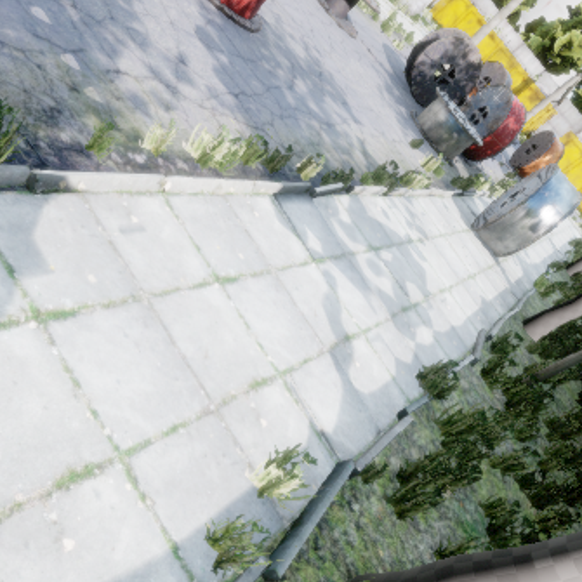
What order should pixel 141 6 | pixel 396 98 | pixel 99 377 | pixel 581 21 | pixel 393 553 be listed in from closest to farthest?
pixel 99 377 < pixel 393 553 < pixel 141 6 < pixel 396 98 < pixel 581 21

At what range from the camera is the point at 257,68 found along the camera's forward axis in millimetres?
9589

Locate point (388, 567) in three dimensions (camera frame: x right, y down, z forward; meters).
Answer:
(0.78, 2.25, 4.38)

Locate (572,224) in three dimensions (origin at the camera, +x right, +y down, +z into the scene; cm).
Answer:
(1596, -340, 3643)

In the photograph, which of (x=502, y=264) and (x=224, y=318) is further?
(x=502, y=264)

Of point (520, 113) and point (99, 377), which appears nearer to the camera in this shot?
point (99, 377)

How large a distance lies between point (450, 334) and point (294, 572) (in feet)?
19.5

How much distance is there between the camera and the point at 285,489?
380 cm

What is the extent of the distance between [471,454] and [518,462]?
1124 millimetres

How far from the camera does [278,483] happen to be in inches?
144

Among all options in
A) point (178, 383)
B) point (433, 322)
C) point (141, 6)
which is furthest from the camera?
point (433, 322)

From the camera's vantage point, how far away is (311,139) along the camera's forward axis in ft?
31.1

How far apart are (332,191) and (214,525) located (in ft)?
20.4

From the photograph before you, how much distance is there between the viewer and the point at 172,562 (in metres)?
2.93

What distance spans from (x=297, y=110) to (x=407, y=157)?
15.8ft

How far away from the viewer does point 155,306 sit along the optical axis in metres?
4.18

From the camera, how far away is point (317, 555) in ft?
12.6

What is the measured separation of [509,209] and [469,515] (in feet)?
29.5

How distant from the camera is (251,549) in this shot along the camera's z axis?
3.11m

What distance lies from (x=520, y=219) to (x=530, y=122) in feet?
125

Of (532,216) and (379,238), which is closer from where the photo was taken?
(379,238)

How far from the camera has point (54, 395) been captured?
300 centimetres

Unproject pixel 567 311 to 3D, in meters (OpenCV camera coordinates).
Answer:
(5.43, 0.56, 12.30)
